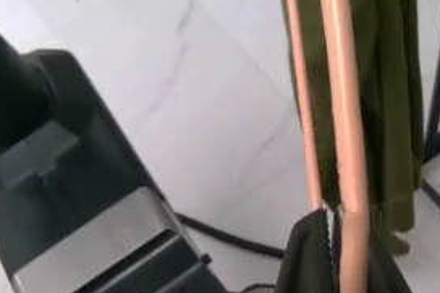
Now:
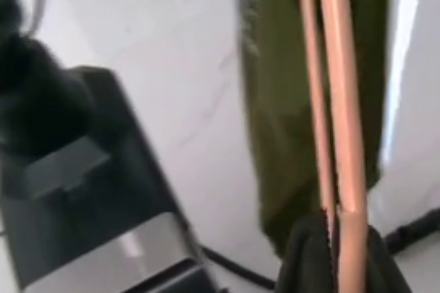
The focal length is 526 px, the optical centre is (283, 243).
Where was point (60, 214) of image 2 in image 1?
[38, 200]
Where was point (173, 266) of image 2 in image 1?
[154, 237]
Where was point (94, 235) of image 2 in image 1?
[74, 216]
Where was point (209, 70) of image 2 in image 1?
[166, 35]
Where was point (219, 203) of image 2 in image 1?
[191, 170]
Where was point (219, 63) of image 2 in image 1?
[175, 28]
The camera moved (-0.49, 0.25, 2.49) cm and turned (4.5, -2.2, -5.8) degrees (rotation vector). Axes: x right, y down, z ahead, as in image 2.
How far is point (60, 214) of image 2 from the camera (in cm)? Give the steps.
Same point in image 1: (38, 200)
Lens distortion: small
Without the rotation = (38, 200) rotated by (-4.5, 2.2, 5.8) degrees = (67, 219)
Parallax in x = 67 − 60 = 7 px, too small to triangulate
Depth by eye ≈ 46.0 cm
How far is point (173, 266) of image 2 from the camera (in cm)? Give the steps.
Same point in image 1: (154, 237)
Lens distortion: small
Without the rotation = (154, 237) rotated by (-4.5, 2.2, 5.8) degrees = (174, 266)
Parallax in x = 174 − 173 = 1 px, too small to triangulate
Depth by eye ≈ 41.8 cm
